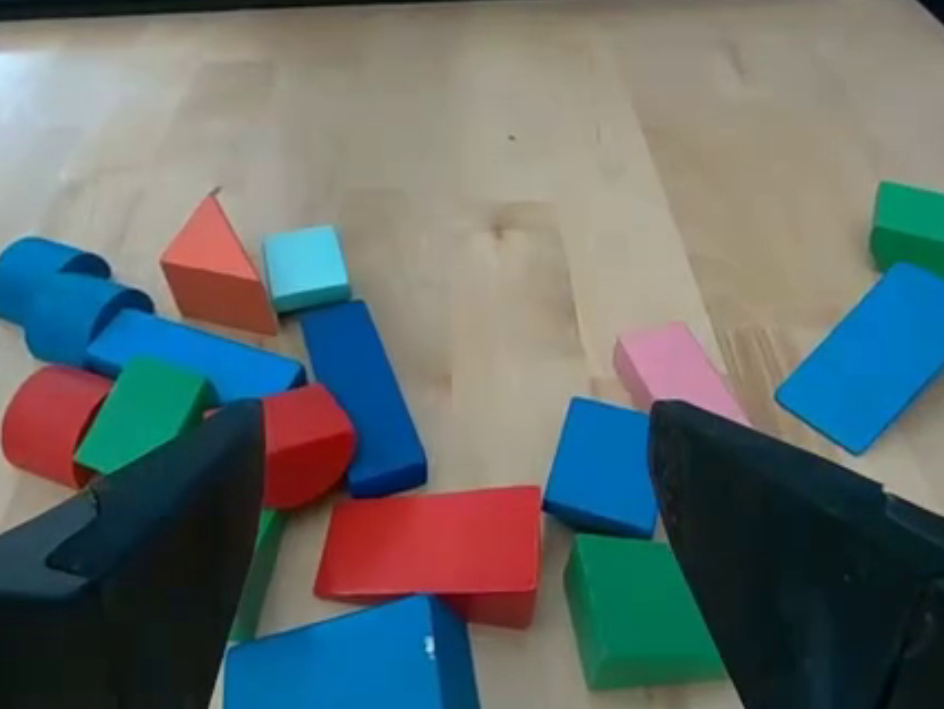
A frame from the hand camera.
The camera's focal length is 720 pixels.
Operator: In the camera's view, which way would the green block at (931,227) need to slide to line up with the pink long block at (661,360): left or right?
Robot: left
Operator: If you had to nudge the green block at (931,227) out of the gripper's reach, which direction, right or left, in the camera frame would you nudge it?
Robot: right
Operator: If someone viewed this photo upside down, would the red block at (450,543) look higher than the green block at (931,227) to them?
Robot: yes
Operator: If the green cube at (158,399) slid a bit leftward in the camera's view, would the room between it and the gripper become larger or smaller?
Robot: larger
Operator: To push the green cube at (158,399) away from the gripper, which side of it should your hand go on, right or left, as seen from the camera?
Robot: right
Operator: If a visual-servo error is the pink long block at (661,360)'s pixel position minus the red block at (450,543)'s, does the x part of that error point left or right?
Robot: right
